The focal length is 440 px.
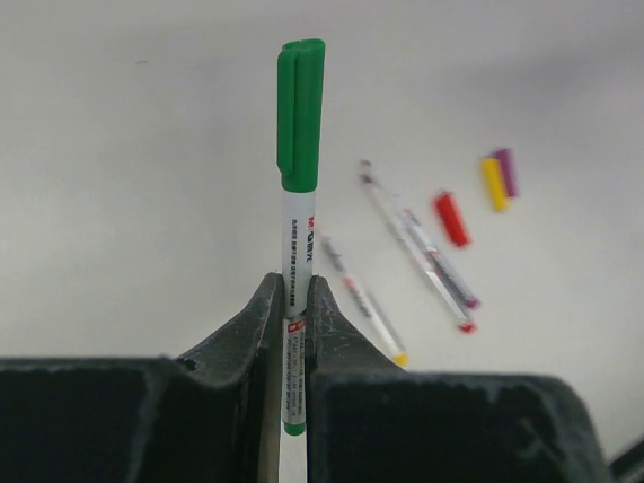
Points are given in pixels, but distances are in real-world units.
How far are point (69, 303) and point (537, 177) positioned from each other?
36.2 cm

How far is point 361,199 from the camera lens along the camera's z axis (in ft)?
0.992

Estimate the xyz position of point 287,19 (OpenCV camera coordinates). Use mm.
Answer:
(-24, -154, 302)

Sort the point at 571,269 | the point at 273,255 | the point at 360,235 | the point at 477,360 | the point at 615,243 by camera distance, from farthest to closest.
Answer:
1. the point at 615,243
2. the point at 571,269
3. the point at 477,360
4. the point at 360,235
5. the point at 273,255

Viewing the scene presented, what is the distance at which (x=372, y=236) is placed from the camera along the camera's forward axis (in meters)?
0.301

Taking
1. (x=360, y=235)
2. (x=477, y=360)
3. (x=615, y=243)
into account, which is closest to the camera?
(x=360, y=235)

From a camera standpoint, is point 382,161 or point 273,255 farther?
point 382,161

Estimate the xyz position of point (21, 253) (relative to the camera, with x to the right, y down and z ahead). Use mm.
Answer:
(-149, 6, 216)

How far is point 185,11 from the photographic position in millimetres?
272

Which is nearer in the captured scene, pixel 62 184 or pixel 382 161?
pixel 62 184

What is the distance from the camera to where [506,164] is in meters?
0.357

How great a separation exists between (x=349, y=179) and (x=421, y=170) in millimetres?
63

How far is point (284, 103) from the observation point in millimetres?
119

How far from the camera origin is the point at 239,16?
288 mm

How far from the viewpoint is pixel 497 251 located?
34.7 cm

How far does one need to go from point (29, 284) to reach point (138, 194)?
0.070 meters

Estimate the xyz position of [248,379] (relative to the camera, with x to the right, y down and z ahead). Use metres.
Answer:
(-0.013, 0.024, 0.078)

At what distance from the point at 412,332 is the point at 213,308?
0.135m

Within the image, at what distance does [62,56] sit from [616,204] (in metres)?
0.467

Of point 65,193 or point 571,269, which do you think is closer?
point 65,193

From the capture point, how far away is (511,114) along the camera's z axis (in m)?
0.380

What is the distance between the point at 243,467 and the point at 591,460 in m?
0.059

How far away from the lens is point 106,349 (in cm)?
22.5
